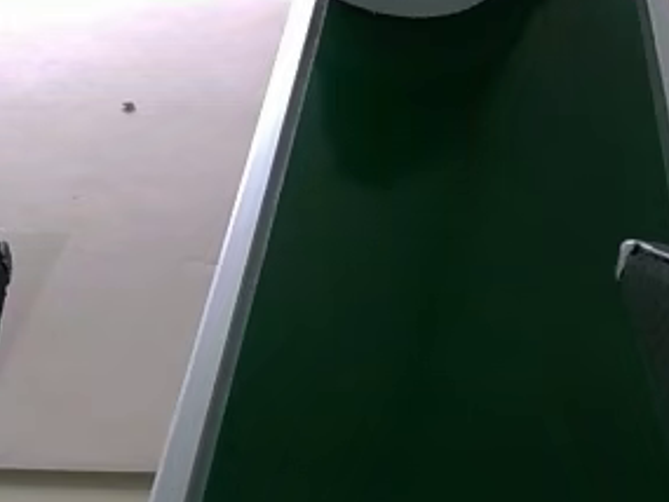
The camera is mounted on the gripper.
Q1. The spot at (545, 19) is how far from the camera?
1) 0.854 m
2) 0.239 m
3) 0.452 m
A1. 2)

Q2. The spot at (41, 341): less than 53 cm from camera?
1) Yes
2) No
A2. 1)

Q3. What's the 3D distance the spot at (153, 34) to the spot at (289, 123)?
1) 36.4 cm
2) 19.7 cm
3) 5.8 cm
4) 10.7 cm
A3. 2)

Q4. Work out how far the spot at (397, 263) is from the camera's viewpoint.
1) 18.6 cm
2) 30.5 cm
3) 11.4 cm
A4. 1)

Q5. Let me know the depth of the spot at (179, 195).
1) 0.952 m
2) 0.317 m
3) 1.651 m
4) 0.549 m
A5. 2)

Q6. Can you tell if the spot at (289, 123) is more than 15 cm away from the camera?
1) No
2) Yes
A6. 2)

